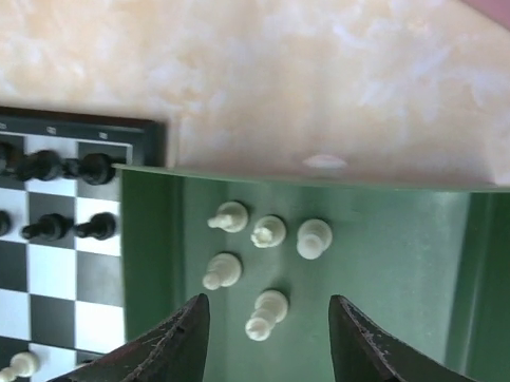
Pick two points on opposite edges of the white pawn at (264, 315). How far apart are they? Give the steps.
Real span ~ 1.5 cm
Opposite edges: (254, 310), (279, 322)
Apparent span = sqrt((279 - 254)**2 + (322 - 310)**2) = 28 px
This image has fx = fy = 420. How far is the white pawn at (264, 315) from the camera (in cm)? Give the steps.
Depth = focal length * real span / apparent span = 420 * 1.5 / 28 = 22.5 cm
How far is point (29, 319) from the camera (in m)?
0.257
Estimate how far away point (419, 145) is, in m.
0.220
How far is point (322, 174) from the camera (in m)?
0.190
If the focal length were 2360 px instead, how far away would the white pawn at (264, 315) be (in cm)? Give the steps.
Depth = focal length * real span / apparent span = 2360 * 1.5 / 28 = 126.4 cm
